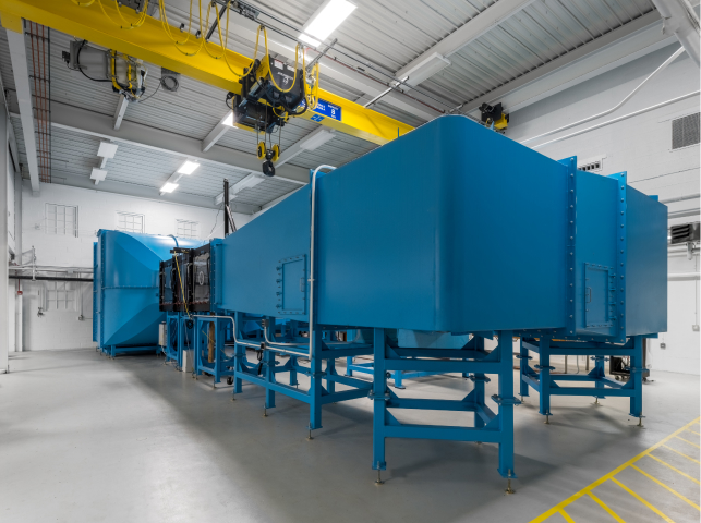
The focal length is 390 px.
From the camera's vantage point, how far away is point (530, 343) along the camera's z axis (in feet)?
14.5

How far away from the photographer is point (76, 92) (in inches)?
272

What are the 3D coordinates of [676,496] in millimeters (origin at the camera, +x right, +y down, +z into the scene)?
(1965, 1416, 2365)

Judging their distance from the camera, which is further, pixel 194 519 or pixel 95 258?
pixel 95 258

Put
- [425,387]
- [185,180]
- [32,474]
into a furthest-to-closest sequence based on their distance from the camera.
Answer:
[185,180] → [425,387] → [32,474]

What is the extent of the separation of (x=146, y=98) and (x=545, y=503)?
8130 millimetres

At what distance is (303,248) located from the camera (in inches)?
125

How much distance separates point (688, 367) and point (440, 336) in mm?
5152

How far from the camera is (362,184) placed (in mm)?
2598

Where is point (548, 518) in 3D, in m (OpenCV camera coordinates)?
(1.07, 1.38, 2.11)

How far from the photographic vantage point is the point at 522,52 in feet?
20.7

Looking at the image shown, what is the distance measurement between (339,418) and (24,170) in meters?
10.7

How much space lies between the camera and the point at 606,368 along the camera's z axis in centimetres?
644

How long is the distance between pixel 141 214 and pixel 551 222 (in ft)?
39.7

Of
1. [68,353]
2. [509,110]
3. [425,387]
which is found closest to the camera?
[425,387]

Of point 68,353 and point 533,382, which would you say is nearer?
point 533,382

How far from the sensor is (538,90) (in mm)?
6902

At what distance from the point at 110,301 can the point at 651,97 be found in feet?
35.1

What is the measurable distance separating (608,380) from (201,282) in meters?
5.26

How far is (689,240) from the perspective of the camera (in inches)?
228

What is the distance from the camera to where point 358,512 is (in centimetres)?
215

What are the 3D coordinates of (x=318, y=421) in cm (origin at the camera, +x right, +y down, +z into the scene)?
(-28, 140, 344)

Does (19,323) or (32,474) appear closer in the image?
(32,474)
